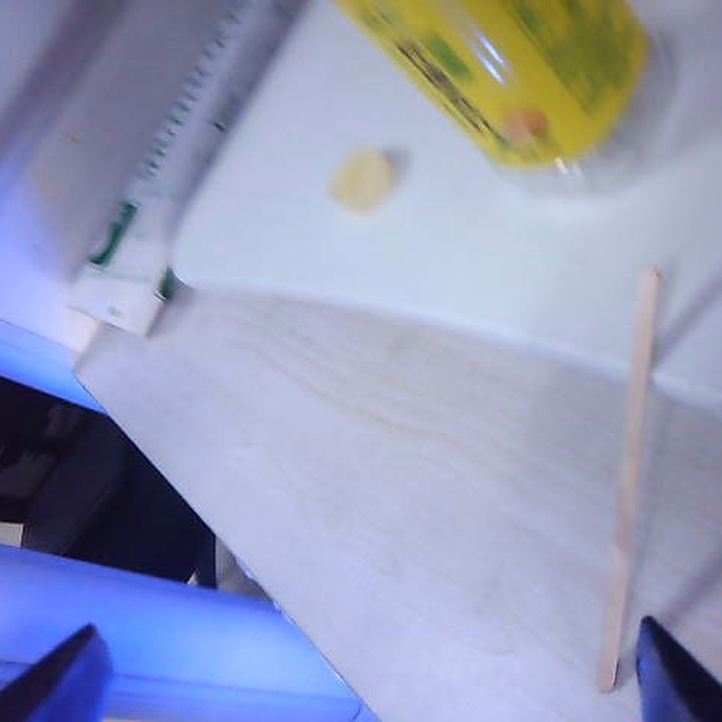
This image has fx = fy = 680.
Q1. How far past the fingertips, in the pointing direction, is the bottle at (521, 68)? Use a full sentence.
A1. For the fingertips to be even with the bottle at (521, 68), the arm must advance 14.6 cm.

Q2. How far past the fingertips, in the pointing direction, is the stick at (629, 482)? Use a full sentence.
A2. For the fingertips to be even with the stick at (629, 482), the arm must advance 12.3 cm.

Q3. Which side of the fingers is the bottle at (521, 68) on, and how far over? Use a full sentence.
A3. The arm's lateral step to align the jaws with the bottle at (521, 68) is 2.9 cm to the right.

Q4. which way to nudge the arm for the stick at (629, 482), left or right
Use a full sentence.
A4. To grasp the stick at (629, 482), the jaws have to slide right.

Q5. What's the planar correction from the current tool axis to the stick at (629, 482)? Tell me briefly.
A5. You'd move 7.4 cm to the right and 8.2 cm down.

